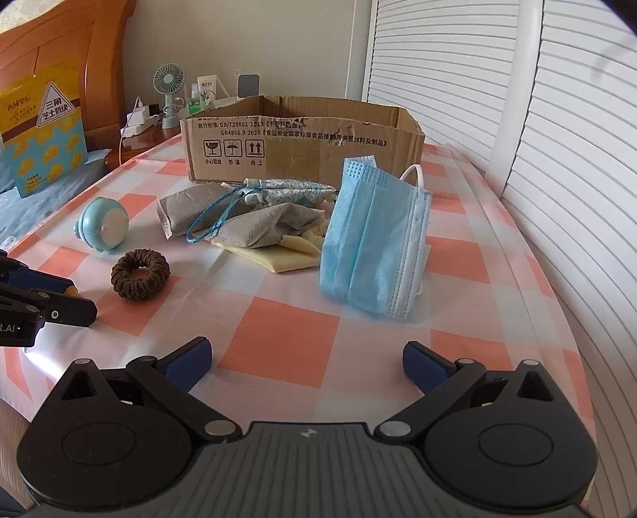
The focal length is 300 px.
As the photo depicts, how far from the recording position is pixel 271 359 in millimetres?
151

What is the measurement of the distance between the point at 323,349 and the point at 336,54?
111.3 cm

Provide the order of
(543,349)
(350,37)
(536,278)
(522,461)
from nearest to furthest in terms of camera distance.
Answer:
1. (522,461)
2. (543,349)
3. (536,278)
4. (350,37)

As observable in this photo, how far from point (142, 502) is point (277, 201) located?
0.768ft

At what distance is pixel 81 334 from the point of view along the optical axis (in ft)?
0.487

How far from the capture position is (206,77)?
647 mm

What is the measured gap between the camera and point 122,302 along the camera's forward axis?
6.85 inches

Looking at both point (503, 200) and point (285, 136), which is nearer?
point (285, 136)

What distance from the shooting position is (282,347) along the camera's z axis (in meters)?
0.158

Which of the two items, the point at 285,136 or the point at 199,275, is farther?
the point at 285,136

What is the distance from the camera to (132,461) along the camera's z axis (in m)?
0.040

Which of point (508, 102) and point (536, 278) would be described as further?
point (508, 102)

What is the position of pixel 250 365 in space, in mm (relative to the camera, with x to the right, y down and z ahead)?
(-31, 47, 147)

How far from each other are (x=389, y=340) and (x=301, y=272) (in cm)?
7.9

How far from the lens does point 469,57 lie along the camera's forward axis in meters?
0.415

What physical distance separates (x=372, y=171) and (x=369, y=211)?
0.026 metres

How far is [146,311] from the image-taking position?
6.66 inches

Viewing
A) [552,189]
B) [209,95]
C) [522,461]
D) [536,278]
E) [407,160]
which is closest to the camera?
[522,461]

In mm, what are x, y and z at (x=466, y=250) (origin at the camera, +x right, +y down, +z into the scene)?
(137, -21, 237)

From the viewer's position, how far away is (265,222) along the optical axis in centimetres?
18.9

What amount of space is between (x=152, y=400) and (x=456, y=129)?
0.672m

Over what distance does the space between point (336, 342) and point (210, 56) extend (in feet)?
3.562

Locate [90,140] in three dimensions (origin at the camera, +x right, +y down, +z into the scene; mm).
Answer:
(-705, -428, 682)
